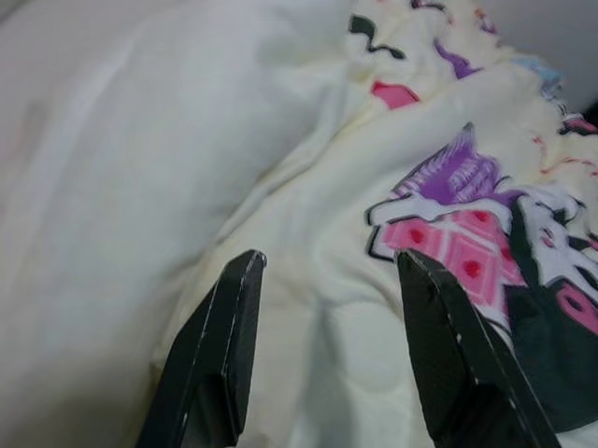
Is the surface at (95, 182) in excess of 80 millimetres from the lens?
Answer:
yes
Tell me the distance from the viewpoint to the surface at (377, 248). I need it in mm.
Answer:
170 millimetres
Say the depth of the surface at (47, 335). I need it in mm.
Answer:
92 millimetres
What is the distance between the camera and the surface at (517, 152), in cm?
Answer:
32.8 centimetres
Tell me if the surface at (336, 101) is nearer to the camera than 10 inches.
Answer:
yes
